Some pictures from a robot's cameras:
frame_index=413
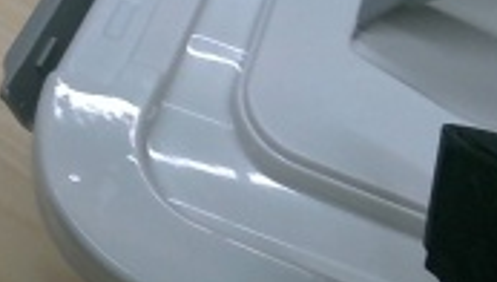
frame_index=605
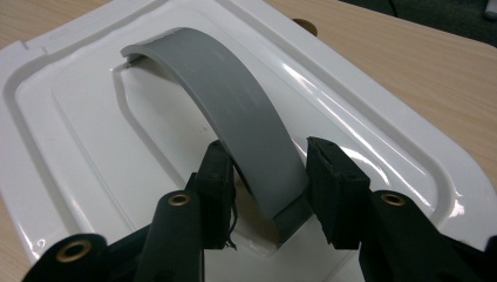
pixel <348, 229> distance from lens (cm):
7.9
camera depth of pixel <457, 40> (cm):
32.7
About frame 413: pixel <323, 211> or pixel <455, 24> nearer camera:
pixel <323, 211>
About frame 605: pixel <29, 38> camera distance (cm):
34.2
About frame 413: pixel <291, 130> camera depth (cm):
14.0
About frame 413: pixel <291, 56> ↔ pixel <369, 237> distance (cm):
4.5
